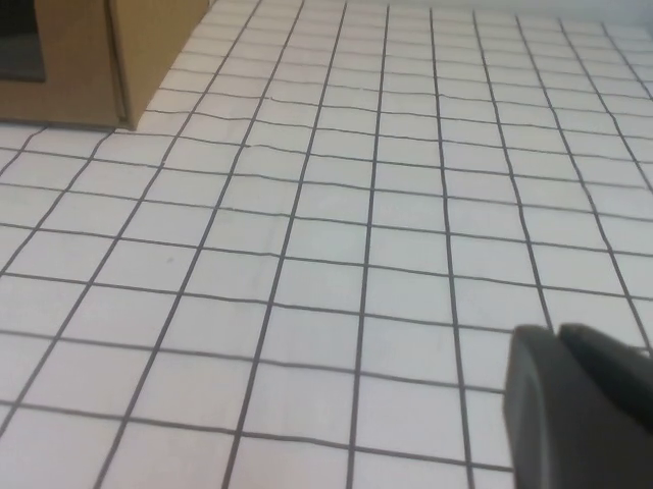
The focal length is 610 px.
Out of point x=533, y=277 and point x=516, y=29, closest to the camera is point x=533, y=277.
Point x=574, y=269 lies at roughly 0.347 metres from the camera.
Between point x=480, y=82 and point x=592, y=139, the distance is 0.117 metres.
In camera coordinates, point x=54, y=260 has a depth of 0.336 metres.
Between point x=480, y=82 and point x=592, y=139, the greater distance from the camera belongs to point x=480, y=82.
